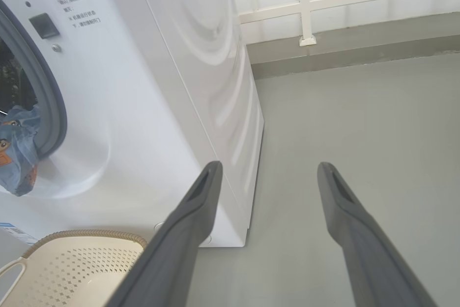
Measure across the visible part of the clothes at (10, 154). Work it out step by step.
True span ≈ 13.3 cm
Opposite edges: (8, 191), (13, 107)
Apparent span = √((13 - 8)² + (191 - 107)²) = 84 px
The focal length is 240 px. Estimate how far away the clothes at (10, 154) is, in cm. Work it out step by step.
Distance = focal length · true span / apparent span = 240 · 13.3 / 84 = 38.0 cm
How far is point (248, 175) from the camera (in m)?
0.571
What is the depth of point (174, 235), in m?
0.069
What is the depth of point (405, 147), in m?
0.639
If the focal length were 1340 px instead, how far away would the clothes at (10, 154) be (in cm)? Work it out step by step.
Distance = focal length · true span / apparent span = 1340 · 13.3 / 84 = 212.2 cm
